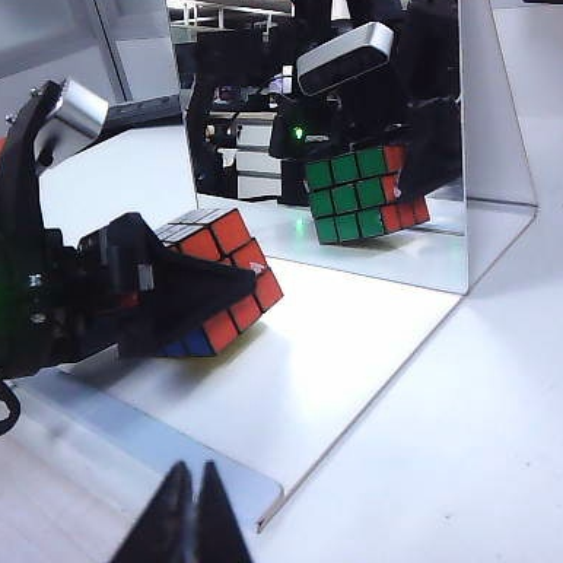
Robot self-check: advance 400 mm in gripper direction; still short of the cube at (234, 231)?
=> no
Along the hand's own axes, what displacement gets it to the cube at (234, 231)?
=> 8 mm to the left, 103 mm down and 219 mm forward
